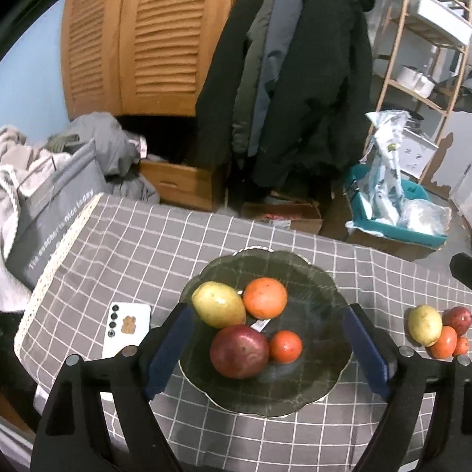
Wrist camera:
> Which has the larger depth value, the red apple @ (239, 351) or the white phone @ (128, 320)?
white phone
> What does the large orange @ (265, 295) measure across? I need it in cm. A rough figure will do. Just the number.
6
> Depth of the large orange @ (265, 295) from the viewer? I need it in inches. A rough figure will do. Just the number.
12
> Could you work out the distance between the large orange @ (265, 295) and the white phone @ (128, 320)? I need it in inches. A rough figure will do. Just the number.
8
